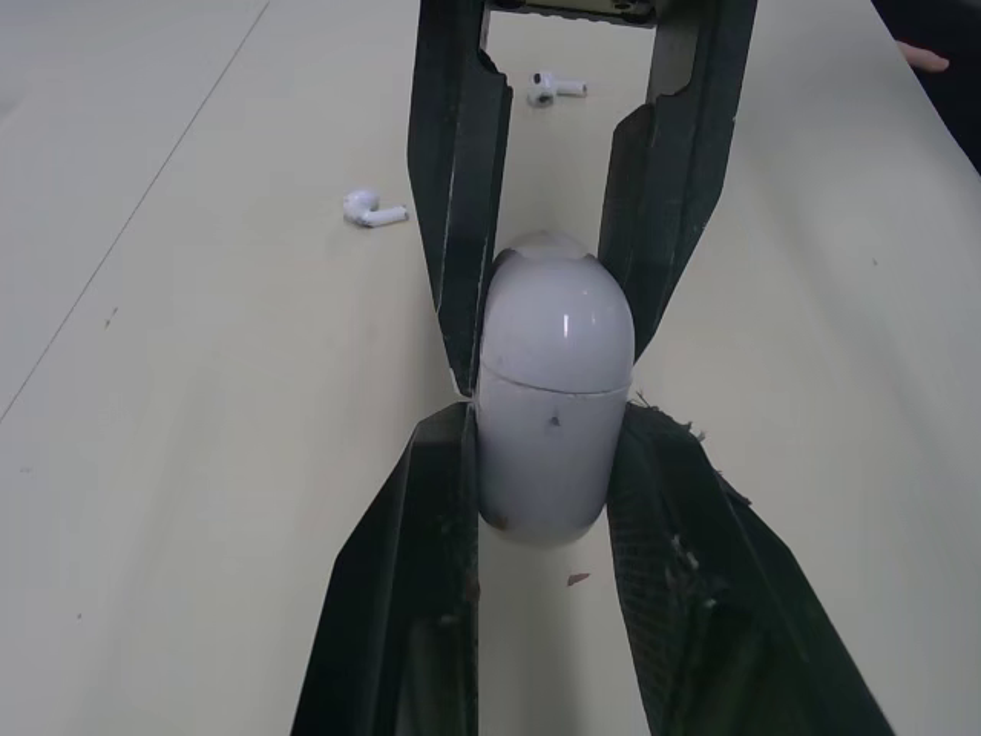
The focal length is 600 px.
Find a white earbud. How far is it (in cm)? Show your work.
Position in the image: (362, 210)
Edges: (344, 208), (405, 208)
Size in the image = 405 - 344 = 61 px
Physical size ≈ 2.8 cm
Depth = focal length × physical size / size in the image = 600 × 2.8 / 61 = 27.5 cm
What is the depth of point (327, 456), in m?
0.21
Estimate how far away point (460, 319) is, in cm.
9.4
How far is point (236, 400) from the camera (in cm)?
22.8
